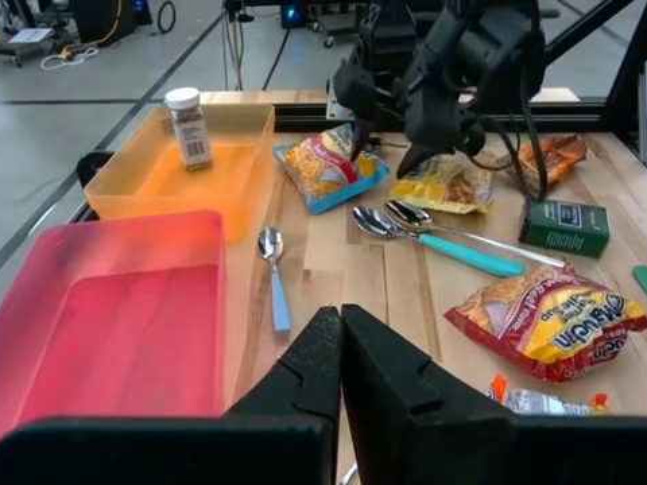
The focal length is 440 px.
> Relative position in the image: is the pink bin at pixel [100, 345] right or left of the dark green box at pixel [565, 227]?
left
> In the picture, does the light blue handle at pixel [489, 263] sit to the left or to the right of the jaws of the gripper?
right
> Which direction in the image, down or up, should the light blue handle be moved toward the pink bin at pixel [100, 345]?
down
